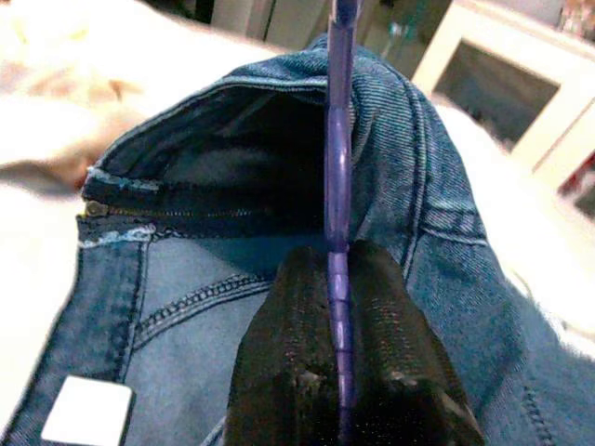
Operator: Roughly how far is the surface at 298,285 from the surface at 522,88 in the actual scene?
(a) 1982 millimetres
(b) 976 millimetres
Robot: (b)
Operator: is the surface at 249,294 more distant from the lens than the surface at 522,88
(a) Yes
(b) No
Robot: (b)
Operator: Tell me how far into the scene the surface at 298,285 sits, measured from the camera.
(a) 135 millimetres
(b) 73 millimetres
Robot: (b)
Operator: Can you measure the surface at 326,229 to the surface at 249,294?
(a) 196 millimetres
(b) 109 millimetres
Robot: (b)
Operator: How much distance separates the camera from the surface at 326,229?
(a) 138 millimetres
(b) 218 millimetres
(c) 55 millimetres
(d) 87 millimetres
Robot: (d)
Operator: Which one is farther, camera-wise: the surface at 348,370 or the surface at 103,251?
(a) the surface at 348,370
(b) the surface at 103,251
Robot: (b)
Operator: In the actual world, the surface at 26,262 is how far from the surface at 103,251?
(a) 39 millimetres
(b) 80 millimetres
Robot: (a)
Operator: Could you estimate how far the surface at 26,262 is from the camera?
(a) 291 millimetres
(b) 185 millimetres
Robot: (b)
